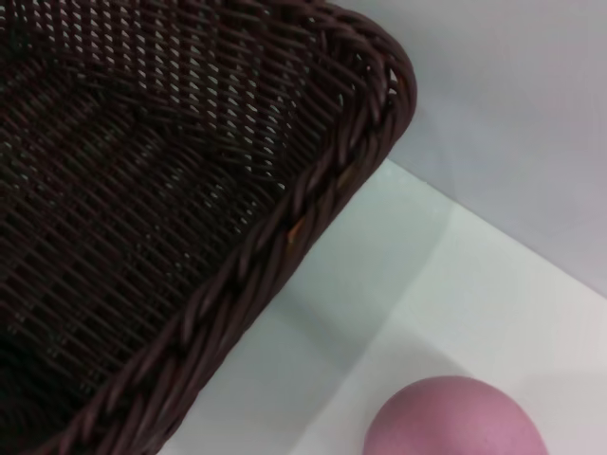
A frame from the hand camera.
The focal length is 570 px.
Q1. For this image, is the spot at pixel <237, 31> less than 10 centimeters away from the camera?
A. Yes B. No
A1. B

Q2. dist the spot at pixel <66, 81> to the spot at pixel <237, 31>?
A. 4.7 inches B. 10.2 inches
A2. A

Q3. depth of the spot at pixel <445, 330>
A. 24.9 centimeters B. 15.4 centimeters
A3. A

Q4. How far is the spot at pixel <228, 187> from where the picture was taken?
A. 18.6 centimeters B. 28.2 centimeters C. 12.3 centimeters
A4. B

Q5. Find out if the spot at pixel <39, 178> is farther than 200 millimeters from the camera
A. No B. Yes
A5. B

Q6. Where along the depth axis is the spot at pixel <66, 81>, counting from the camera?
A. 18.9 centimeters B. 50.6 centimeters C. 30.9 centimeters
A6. C

